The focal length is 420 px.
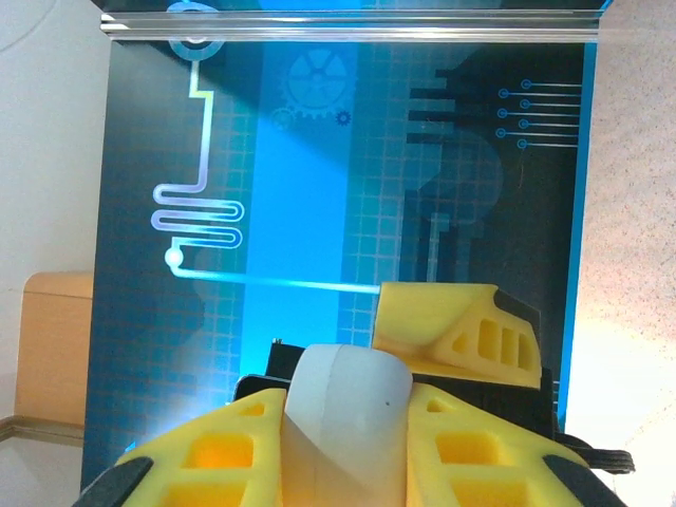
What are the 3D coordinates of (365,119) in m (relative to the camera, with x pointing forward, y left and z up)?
(0.799, -0.051, 0.267)

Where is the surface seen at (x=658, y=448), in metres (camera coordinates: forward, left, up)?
(0.442, -0.345, -0.206)

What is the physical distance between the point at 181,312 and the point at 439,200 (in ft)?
1.852

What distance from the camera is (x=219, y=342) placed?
2.749 feet

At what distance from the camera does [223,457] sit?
0.234 feet

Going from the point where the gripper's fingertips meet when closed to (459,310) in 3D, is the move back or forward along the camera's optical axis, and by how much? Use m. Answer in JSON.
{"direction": "forward", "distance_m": 0.022}

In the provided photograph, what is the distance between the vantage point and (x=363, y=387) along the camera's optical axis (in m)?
0.080

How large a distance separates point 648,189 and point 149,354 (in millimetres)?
901

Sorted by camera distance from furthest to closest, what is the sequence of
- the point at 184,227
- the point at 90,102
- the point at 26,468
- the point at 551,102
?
the point at 26,468
the point at 90,102
the point at 184,227
the point at 551,102

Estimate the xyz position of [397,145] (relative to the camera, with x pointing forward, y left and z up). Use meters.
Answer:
(0.789, -0.111, 0.215)

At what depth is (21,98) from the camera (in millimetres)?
1228

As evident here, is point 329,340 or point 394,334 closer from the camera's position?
point 394,334

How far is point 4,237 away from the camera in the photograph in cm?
134.5

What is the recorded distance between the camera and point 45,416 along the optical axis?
168.7 cm

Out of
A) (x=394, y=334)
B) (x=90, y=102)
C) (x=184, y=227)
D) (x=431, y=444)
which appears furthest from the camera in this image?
(x=90, y=102)

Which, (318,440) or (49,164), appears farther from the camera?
(49,164)

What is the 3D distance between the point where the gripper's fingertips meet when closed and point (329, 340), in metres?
0.724

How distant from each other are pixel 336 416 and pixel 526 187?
777 millimetres

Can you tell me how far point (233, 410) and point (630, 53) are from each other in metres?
0.723

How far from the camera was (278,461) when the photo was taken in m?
0.063

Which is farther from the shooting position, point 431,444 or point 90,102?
point 90,102

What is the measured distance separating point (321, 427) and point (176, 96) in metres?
0.926

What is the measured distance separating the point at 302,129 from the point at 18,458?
1696mm

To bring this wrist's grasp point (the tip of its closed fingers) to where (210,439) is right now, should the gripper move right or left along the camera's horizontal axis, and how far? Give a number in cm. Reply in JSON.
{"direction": "left", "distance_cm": 2.3}

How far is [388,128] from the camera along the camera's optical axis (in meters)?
0.792

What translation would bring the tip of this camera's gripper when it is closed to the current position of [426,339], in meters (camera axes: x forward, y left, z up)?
(0.015, -0.021, 0.013)

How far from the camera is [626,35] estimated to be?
582 mm
